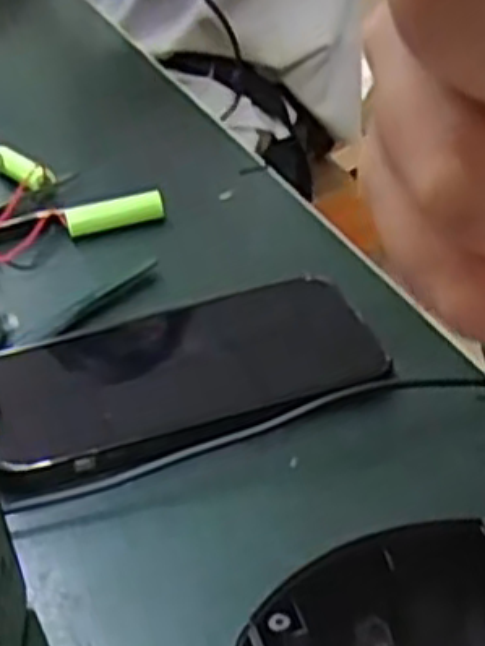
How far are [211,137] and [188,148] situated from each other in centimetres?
3.1

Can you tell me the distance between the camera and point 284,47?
3.102 feet

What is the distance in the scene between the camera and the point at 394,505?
0.33 meters

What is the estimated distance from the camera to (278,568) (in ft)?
1.02

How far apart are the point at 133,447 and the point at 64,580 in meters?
0.06

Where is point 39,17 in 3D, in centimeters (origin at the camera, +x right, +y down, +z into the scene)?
(-18.1, -26.8, 91.1)

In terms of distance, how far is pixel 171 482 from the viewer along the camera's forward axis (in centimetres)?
35.2

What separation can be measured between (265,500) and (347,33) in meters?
0.72

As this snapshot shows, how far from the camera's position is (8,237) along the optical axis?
0.52 metres

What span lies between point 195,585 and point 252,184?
0.28m

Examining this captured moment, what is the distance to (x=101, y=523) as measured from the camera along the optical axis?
0.34 meters

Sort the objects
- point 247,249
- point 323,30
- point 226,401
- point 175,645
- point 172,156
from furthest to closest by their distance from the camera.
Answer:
point 323,30, point 172,156, point 247,249, point 226,401, point 175,645

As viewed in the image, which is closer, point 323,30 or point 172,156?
point 172,156

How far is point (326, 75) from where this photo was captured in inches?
39.74

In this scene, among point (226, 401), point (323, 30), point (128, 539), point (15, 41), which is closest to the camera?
point (128, 539)

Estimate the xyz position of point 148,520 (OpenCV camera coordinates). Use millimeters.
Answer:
(-34, 71, 342)

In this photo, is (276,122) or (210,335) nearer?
(210,335)

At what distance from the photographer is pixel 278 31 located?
0.93m

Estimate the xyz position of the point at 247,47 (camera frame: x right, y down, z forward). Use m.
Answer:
(0.004, -0.247, 0.936)

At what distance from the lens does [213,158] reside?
0.59m

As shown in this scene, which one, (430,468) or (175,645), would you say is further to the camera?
(430,468)

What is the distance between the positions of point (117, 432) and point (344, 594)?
141mm

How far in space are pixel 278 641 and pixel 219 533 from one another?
0.12m
